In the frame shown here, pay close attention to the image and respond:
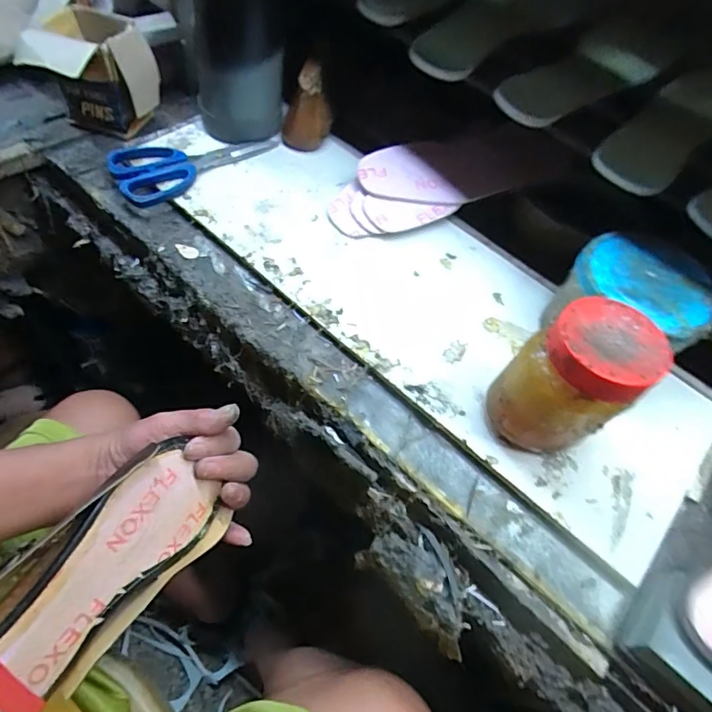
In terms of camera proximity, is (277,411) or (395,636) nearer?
(277,411)

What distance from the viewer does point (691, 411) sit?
0.445 m

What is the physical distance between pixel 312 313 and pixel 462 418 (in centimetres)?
15.8

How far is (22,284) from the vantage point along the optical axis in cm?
60.0

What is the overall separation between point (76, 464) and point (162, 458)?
86 millimetres

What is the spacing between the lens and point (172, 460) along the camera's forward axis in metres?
0.380

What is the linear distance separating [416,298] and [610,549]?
0.252 m

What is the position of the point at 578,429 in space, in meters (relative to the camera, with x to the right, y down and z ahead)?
(0.155, 0.051, 0.352)

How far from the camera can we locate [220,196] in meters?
0.492

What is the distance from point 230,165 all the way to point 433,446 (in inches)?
14.35

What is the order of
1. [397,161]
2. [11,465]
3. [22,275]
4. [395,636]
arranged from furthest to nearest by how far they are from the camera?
1. [395,636]
2. [22,275]
3. [397,161]
4. [11,465]

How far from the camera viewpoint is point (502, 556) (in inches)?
14.28

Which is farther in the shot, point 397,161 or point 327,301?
point 397,161

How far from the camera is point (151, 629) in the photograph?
2.793ft

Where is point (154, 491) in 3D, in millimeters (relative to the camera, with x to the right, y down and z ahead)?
(-154, 103, 362)

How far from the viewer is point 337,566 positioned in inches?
36.15

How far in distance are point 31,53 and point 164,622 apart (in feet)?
2.848

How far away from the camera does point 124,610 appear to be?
0.336 m

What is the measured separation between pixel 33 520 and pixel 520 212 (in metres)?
0.537

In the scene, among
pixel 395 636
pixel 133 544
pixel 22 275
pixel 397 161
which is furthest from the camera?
pixel 395 636

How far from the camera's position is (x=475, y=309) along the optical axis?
0.468 m

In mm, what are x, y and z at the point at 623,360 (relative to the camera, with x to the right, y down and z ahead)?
(164, 3, 311)
